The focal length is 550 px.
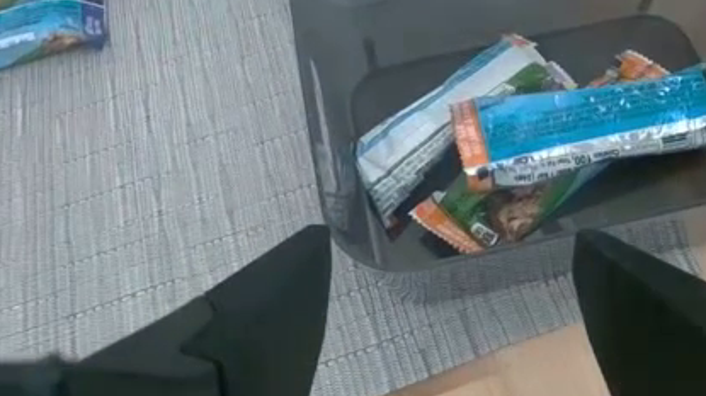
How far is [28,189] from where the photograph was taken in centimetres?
27.6

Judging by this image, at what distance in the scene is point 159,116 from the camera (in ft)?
0.928

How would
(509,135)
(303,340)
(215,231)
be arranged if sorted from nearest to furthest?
(303,340) < (509,135) < (215,231)

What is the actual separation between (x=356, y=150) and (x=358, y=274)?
0.174ft

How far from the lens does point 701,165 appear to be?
0.754 feet

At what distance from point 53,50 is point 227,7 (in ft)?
0.304

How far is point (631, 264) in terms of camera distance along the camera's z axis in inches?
3.29

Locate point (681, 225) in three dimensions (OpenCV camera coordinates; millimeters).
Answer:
(110, 9, 175)

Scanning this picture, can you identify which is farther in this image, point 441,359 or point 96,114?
point 96,114

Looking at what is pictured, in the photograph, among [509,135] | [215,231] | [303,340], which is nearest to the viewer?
[303,340]

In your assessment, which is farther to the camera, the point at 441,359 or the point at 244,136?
the point at 244,136

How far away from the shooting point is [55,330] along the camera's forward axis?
0.245m

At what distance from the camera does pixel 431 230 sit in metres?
0.217

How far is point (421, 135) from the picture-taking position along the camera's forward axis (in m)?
0.228

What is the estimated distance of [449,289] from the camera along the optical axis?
202 millimetres

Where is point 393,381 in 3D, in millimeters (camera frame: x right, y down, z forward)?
(16, 71, 217)

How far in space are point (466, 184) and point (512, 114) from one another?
3.3cm

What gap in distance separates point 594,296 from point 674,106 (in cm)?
15.9

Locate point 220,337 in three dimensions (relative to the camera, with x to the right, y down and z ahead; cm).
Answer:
(-1.5, 1.6, 6.6)

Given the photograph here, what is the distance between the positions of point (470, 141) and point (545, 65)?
0.072 meters

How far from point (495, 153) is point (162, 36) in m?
0.198

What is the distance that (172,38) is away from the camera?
0.303 meters

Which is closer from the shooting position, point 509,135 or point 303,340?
point 303,340
